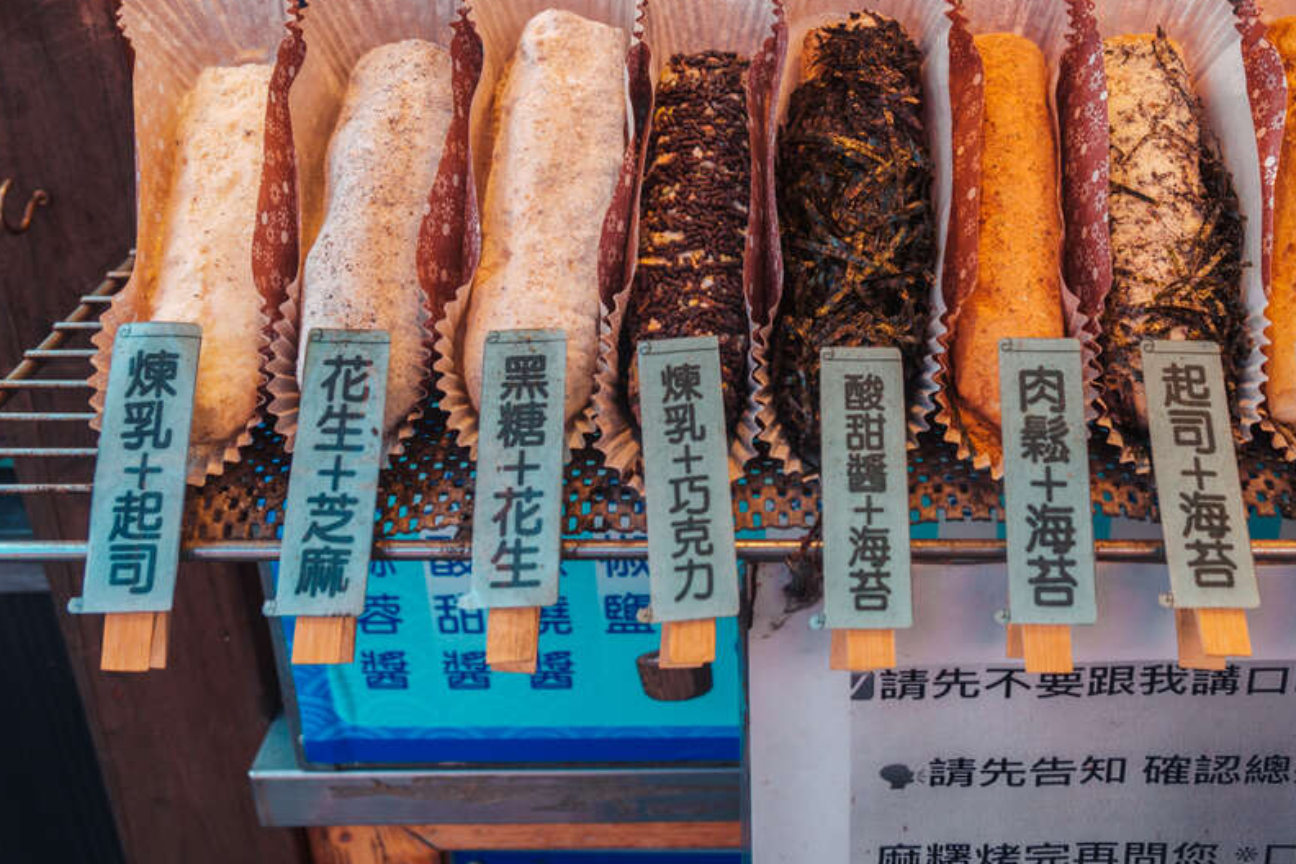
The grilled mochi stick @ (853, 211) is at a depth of 40 centimeters.
